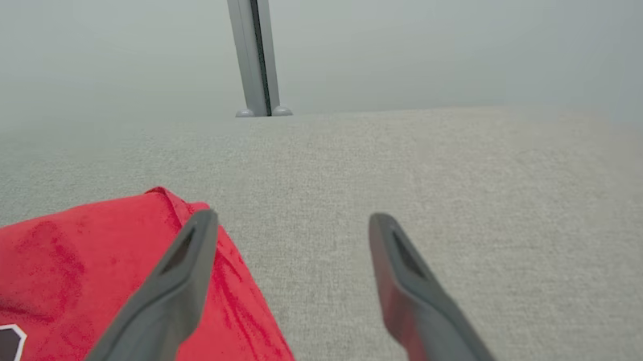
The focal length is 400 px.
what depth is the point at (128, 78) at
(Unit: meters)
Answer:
0.712 metres.
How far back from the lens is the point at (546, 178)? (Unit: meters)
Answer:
0.312 metres or so.
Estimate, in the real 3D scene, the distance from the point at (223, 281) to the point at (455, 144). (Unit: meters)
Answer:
~0.241 metres
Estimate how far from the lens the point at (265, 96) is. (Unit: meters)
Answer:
Somewhere near 0.736 metres.
